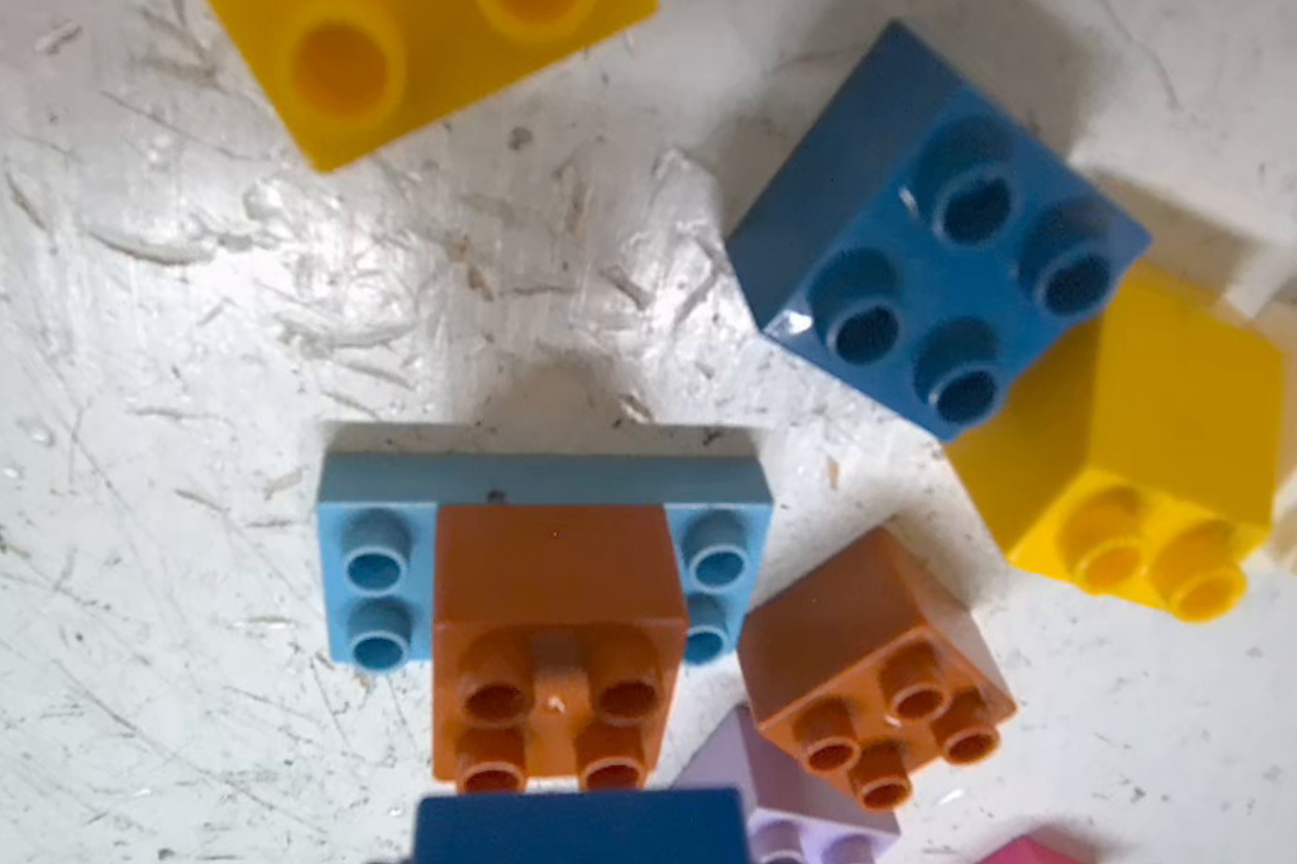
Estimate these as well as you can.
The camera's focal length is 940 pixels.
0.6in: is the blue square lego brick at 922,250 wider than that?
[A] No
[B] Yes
B
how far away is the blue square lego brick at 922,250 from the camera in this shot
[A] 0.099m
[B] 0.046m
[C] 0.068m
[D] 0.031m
A
